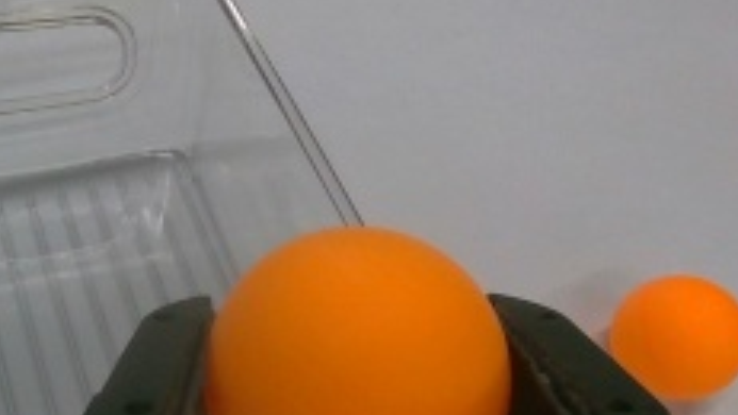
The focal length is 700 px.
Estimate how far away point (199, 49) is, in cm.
20.5
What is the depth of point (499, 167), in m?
0.275
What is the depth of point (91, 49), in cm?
21.7
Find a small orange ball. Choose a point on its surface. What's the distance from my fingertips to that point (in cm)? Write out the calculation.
Where the fingertips would meet: pixel (340, 356), depth ~ 11.4 cm
Small orange ball: pixel (682, 327), depth ~ 20.7 cm
Ahead = object depth - fingertip depth = 20.7 - 11.4 = 9.3 cm
Right of the fingertips ~ 11.1 cm
Down from the fingertips ~ -0.2 cm
Distance = sqrt(ahead**2 + right**2 + down**2) = sqrt(9.3**2 + 11.1**2 + (-0.2)**2) = 14.5 cm
